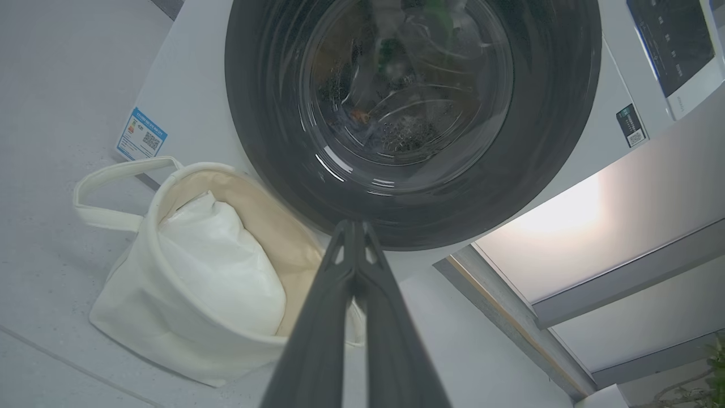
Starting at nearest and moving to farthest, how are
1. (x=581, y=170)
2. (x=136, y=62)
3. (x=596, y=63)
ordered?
(x=596, y=63) < (x=581, y=170) < (x=136, y=62)

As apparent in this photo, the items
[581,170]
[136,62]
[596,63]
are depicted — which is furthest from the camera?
[136,62]

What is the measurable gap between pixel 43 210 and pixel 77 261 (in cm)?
10.0

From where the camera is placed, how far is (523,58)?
1.163 feet

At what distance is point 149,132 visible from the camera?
0.503 m

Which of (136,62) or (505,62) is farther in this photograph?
(136,62)

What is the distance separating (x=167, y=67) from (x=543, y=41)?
0.542m

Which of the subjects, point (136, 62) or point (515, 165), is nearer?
point (515, 165)

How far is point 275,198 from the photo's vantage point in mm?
526

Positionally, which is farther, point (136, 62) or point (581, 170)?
point (136, 62)

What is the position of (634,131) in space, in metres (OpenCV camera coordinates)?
(0.406, -0.096, 0.395)

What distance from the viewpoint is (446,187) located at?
0.450 metres

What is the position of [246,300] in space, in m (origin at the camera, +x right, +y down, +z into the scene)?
(-0.196, 0.179, 0.481)

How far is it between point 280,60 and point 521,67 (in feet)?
1.077

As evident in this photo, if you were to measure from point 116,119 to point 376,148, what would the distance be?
58.8 centimetres

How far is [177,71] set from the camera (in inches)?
17.31

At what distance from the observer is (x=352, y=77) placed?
0.445m

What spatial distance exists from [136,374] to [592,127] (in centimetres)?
75.7

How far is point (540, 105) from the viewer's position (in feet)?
1.196

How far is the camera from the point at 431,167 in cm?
47.9

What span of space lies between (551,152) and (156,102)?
629 mm

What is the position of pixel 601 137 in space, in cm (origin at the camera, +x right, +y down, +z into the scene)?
(36.3, -8.8, 40.6)

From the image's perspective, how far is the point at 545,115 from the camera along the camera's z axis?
14.45 inches
